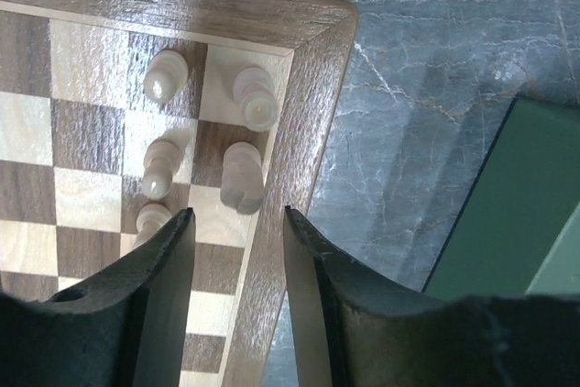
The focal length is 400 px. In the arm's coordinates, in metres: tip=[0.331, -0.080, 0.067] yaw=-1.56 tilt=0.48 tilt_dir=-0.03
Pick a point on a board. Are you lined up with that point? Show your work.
Board: at (6, 123)
Where the gripper would land: (237, 183)
Error right in the picture ≈ -0.095 m
Error up in the picture ≈ 0.029 m
Picture right, in the arm's axes = (cos(yaw), sin(yaw)) = (cos(-1.56), sin(-1.56)) = (0.011, -1.000)
Picture up, in the arm's axes = (-sin(yaw), cos(yaw)) = (1.000, 0.011)
Move = error right * picture right + error up * picture up = -0.095 * (0.011, -1.000) + 0.029 * (1.000, 0.011) = (0.028, 0.095) m
Goal = tip + move = (0.331, -0.080) + (0.028, 0.095) = (0.359, 0.015) m
Length of the move = sqrt(0.028^2 + 0.095^2) = 0.099 m
Lined up (within 0.02 m)? 0.099 >= 0.02, so no
